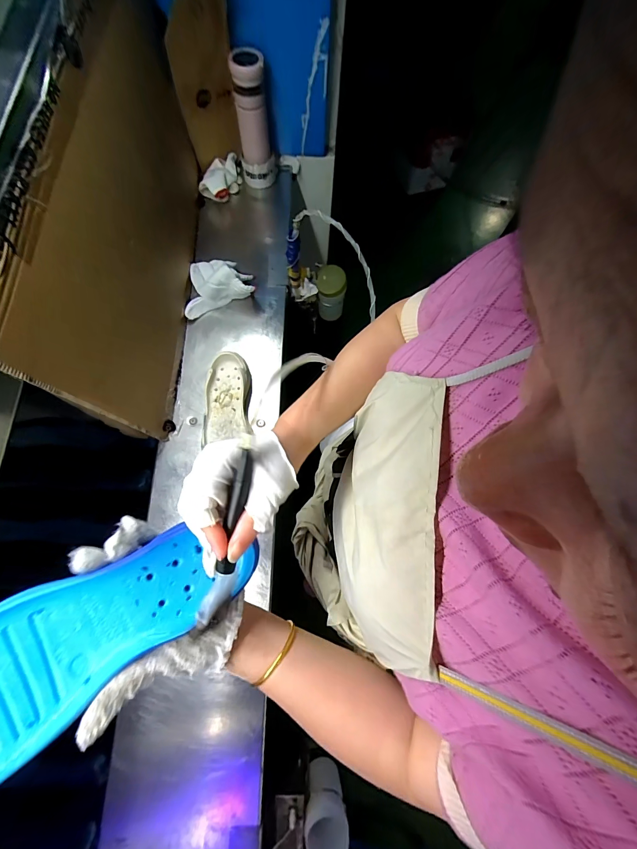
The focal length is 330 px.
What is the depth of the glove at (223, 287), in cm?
72.0
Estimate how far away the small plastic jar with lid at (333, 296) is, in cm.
86.6
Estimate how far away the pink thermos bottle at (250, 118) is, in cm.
73.2
